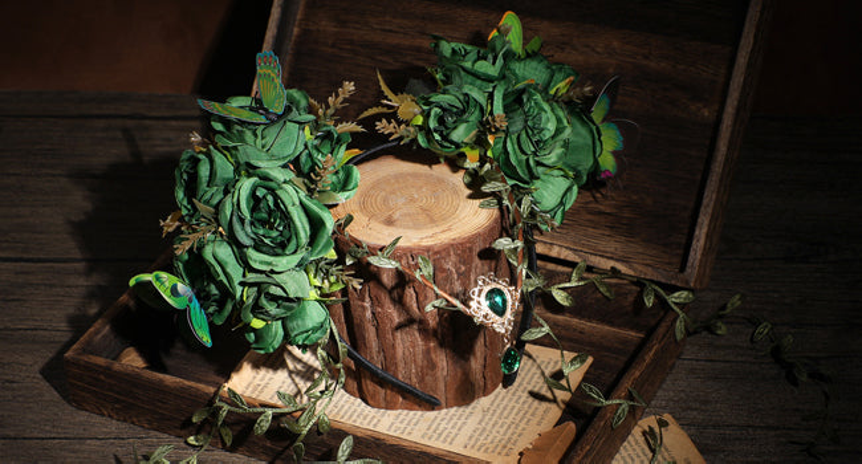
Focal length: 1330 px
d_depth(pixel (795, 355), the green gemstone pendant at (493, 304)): 15.3 cm
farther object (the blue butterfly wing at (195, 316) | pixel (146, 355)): pixel (146, 355)
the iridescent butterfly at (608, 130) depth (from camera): 86.8 cm
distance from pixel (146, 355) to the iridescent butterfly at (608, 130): 35.7 cm
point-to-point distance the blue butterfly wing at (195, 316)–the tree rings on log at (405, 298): 12.6 cm
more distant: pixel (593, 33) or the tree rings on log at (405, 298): pixel (593, 33)
